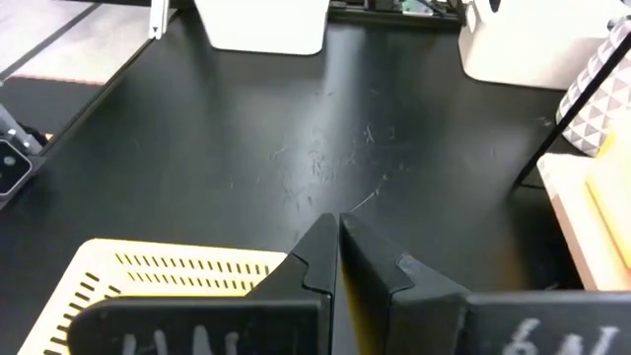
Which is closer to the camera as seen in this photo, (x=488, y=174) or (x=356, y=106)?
(x=488, y=174)

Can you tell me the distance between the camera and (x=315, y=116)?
1.312ft

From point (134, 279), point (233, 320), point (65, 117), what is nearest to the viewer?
point (233, 320)

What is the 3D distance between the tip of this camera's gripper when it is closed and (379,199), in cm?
21.8

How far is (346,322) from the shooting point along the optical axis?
0.810ft

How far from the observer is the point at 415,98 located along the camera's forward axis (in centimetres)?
42.5

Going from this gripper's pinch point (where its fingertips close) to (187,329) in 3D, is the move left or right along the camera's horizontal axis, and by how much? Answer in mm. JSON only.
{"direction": "left", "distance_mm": 24}

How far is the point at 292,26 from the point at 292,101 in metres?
0.118

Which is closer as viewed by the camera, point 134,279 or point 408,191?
point 134,279

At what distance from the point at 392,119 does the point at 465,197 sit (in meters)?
0.130

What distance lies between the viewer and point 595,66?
1.094 ft

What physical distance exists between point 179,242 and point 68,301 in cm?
9.3

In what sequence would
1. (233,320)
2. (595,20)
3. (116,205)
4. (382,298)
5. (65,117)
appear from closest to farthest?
(233,320) < (382,298) < (116,205) < (65,117) < (595,20)

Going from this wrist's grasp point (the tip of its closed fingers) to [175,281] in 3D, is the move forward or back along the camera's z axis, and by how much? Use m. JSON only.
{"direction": "forward", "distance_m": 0.142}

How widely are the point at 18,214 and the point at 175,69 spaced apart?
262 millimetres

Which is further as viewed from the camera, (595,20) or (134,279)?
(595,20)

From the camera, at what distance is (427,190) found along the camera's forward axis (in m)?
0.329

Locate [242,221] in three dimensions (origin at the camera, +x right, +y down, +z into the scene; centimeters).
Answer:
(-6.8, 4.1, 30.4)

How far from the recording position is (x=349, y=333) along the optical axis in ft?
0.794

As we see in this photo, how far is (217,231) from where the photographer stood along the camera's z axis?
29.7cm

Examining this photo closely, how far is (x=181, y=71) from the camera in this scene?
1.515ft

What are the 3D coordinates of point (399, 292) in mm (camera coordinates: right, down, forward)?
(16, 22, 60)

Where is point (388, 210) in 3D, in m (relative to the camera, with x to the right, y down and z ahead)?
(0.072, 0.032, 0.313)

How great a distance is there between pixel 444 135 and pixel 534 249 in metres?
0.154

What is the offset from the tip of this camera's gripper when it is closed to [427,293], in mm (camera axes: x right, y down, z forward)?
(10, 3, -50)

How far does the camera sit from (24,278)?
0.877ft

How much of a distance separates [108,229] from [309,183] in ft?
0.633
